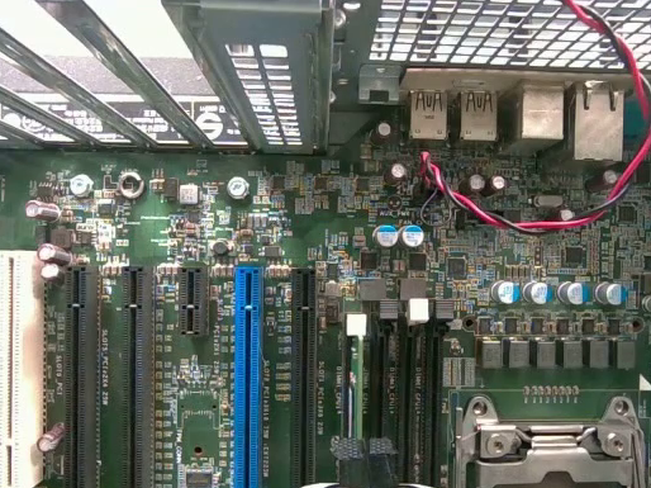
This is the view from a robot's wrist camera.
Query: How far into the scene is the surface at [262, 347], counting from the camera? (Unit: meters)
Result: Looks like 0.190 m.
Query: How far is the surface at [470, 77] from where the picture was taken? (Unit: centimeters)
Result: Somewhere near 16.4 cm.
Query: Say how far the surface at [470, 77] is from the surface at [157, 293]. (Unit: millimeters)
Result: 136 mm or so.
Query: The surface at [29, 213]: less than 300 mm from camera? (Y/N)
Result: Y
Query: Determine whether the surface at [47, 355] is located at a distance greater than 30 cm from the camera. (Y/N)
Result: N
